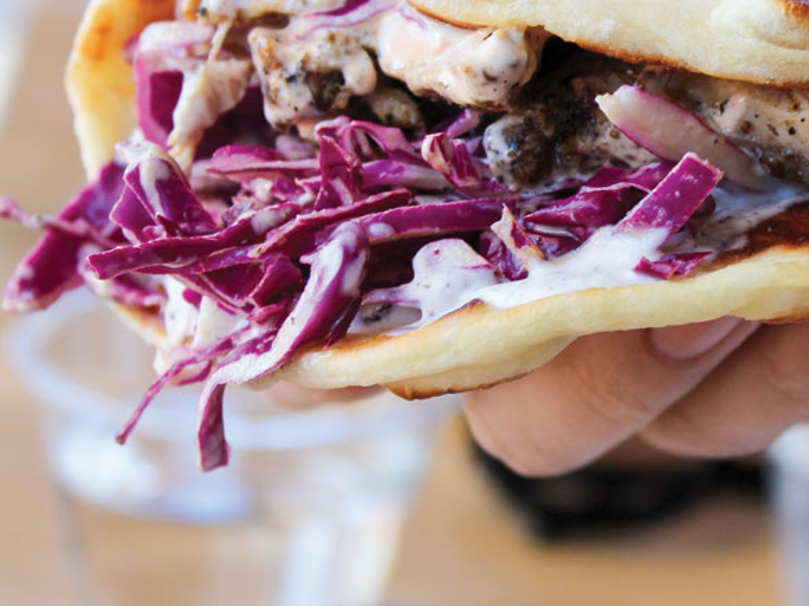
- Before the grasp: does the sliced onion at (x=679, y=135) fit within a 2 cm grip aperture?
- yep
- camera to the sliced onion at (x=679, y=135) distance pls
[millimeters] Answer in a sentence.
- Relative to the camera, the sliced onion at (x=679, y=135) sits at a depth of 308 mm.
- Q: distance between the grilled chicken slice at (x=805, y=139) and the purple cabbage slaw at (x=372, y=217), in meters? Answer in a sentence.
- The direct distance between the grilled chicken slice at (x=805, y=139) and the purple cabbage slaw at (x=372, y=217) works out to 0.06 m.
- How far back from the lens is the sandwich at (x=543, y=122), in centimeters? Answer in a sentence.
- The range from the camera to the sandwich at (x=543, y=122) is 32 cm.
